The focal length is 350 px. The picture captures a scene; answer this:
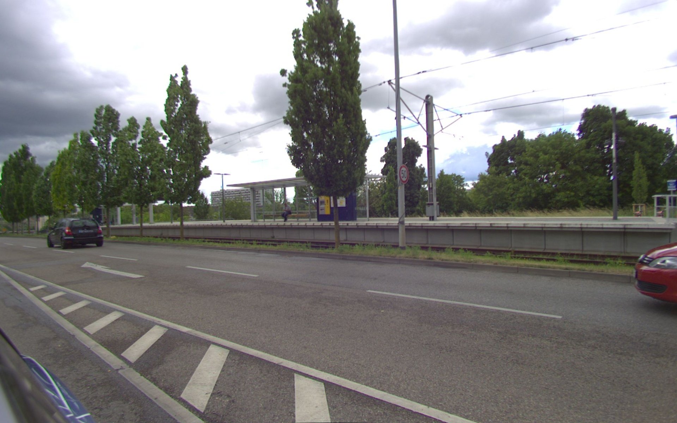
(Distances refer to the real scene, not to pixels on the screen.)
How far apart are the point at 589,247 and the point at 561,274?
22.8 ft

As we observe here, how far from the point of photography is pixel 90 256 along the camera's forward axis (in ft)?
47.8

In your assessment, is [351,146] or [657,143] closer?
[351,146]

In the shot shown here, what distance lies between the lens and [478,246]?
15131mm

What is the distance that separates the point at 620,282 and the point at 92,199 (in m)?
29.8

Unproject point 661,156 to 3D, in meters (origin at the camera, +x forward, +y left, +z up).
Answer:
(29.87, -27.85, 4.44)

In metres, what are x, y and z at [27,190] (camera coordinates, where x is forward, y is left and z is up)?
(39.87, 34.63, 2.21)

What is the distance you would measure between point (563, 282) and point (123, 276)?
10294 mm

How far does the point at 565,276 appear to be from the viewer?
294 inches

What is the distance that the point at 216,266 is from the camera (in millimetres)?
10555

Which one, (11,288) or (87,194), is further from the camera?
(87,194)

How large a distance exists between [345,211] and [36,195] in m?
34.8

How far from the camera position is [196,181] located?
19657 mm

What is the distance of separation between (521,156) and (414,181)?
42.0ft

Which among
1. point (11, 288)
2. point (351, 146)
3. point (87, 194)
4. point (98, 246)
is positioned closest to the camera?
point (11, 288)

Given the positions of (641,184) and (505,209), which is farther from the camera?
(505,209)

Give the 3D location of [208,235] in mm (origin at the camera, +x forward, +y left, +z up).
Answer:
(27970, 9886, -1995)

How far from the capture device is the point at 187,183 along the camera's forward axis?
1914 cm

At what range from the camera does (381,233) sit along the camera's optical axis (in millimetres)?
18130

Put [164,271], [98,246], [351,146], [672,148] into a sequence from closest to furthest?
[164,271], [351,146], [98,246], [672,148]

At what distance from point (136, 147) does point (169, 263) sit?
1502 cm

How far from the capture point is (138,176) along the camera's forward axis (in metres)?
22.4

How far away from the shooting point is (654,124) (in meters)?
35.1
